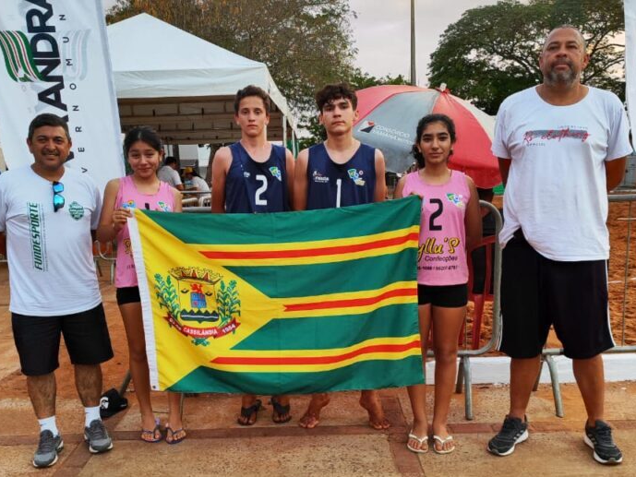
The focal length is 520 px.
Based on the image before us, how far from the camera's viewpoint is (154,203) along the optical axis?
317cm

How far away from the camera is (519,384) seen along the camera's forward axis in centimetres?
313

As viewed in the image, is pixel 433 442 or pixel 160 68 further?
pixel 160 68

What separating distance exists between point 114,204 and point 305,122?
2581cm

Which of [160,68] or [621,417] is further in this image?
[160,68]

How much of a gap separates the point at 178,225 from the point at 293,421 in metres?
1.52

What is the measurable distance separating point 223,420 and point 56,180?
6.14ft

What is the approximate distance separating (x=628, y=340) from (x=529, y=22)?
37890mm

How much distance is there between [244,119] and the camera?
127 inches

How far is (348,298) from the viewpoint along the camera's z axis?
3.06m

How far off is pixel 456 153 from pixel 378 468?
3.69m

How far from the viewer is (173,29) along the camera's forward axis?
868 cm

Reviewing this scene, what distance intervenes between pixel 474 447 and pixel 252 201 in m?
1.99

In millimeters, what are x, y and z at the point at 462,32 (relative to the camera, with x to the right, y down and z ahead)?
(11030, -15668, 39945)

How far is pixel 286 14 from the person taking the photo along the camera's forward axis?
2057 cm

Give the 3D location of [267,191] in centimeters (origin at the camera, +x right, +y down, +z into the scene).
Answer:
(-32, -29, 327)

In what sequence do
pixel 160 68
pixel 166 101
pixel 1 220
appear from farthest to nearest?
pixel 166 101 → pixel 160 68 → pixel 1 220

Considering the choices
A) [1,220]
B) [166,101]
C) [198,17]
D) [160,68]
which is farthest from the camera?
[198,17]

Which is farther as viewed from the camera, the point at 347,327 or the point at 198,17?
the point at 198,17

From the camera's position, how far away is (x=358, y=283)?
305cm

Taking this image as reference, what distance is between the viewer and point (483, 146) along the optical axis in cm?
596

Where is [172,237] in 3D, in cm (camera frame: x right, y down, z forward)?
(-85, -1, 306)

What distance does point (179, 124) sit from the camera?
13.8 m
